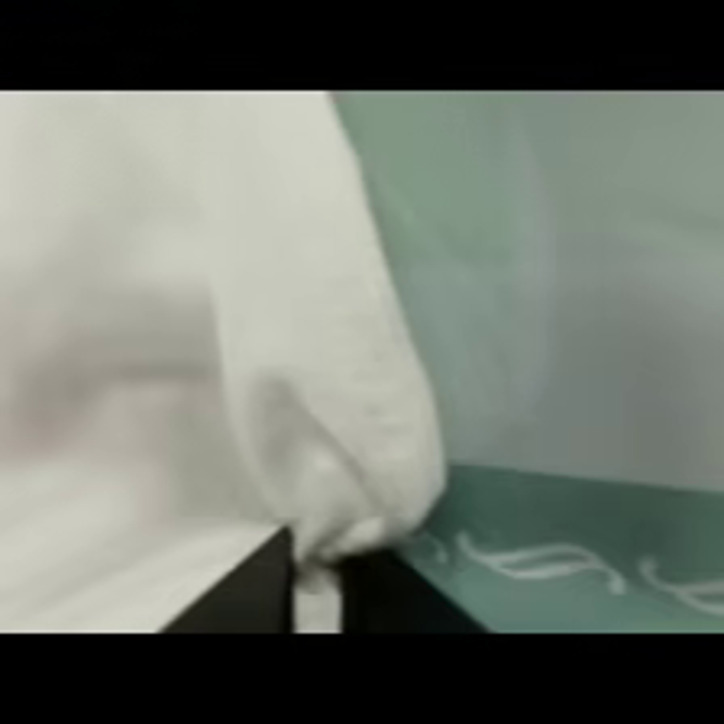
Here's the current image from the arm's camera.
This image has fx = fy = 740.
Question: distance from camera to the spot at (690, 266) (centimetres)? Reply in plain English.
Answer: From the lens, the spot at (690, 266) is about 11.8 centimetres away.

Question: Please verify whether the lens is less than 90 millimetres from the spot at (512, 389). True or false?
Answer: False.

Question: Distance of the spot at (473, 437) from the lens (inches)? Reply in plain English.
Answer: The spot at (473, 437) has a depth from the camera of 6.0 inches.

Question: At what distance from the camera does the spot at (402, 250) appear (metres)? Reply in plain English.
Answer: Relative to the camera, the spot at (402, 250) sits at a depth of 0.145 metres.

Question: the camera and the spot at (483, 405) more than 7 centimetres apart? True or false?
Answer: True.

